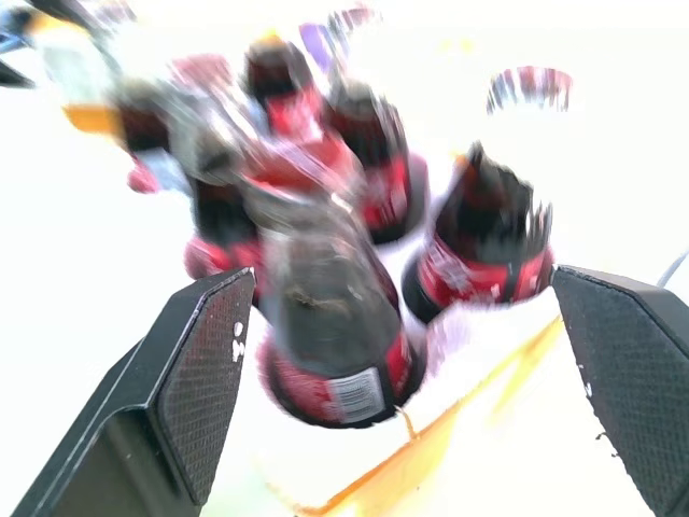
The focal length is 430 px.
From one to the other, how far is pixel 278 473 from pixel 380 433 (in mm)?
37

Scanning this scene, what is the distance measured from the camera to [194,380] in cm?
6.7

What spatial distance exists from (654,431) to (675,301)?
23 millimetres

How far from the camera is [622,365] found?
0.08 metres

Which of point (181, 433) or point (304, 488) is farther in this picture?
point (304, 488)

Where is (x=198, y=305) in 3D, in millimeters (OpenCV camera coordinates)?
(-25, 9, 74)

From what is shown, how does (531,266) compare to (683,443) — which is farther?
(531,266)

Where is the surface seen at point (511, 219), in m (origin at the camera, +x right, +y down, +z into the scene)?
(0.065, -0.014, 0.158)

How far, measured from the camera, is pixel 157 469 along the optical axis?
6.2 centimetres

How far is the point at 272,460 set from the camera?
0.14m

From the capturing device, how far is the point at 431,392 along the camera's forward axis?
156 millimetres

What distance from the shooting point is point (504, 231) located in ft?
0.53

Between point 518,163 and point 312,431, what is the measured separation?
4.63 inches

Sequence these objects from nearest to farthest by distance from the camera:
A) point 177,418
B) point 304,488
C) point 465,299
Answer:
point 177,418 < point 304,488 < point 465,299

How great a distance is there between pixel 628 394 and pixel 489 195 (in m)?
0.10

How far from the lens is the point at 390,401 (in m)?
0.15

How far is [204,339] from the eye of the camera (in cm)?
7.2

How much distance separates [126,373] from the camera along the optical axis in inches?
2.44

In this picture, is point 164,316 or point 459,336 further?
point 459,336

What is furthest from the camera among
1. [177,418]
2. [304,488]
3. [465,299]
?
[465,299]

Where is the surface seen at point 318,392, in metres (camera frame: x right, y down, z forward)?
(-0.007, 0.047, 0.146)
